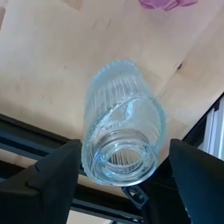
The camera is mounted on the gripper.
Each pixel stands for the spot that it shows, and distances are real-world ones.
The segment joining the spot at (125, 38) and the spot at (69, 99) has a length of sixty-nine millimetres.
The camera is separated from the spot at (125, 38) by one hundred fifty-three millimetres.
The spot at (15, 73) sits one hundred fifty-eight millimetres from the camera.
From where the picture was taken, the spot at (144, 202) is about one hundred eighty-eight millimetres away.
